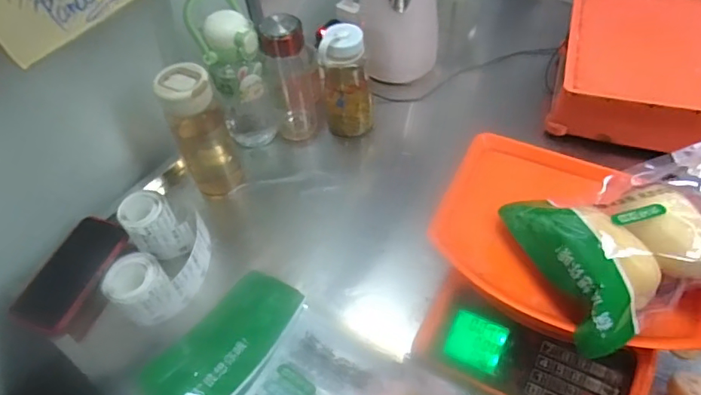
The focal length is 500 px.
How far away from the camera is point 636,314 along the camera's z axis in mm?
453

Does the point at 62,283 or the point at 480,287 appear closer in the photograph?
the point at 480,287

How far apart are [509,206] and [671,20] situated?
475mm

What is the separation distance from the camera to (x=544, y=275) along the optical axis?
51.6cm

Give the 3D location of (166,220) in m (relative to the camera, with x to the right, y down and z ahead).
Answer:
(-0.252, 0.032, 0.683)

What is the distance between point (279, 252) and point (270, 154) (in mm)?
266

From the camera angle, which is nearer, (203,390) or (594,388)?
(594,388)

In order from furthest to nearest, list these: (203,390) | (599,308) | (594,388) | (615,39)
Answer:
(615,39)
(203,390)
(594,388)
(599,308)

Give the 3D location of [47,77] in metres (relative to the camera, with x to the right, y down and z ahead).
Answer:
(-0.386, -0.153, 0.634)

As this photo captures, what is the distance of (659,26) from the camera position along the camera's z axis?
768 mm

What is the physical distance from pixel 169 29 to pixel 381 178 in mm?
493

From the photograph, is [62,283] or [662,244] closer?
[662,244]

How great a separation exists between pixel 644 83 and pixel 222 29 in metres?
0.608

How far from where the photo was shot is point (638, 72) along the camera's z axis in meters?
0.749

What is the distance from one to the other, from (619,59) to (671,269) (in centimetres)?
44.7

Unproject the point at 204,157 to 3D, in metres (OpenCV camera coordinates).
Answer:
(-0.211, -0.058, 0.722)

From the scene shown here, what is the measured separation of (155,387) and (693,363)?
61.5 centimetres

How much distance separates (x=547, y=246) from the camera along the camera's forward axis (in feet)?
1.654

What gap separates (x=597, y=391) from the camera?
50.6 centimetres

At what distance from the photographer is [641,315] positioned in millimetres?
460

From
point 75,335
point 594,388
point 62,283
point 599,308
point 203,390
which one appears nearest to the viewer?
point 599,308

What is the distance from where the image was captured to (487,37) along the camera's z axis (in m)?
1.586

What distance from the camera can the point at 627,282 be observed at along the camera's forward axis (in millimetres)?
444
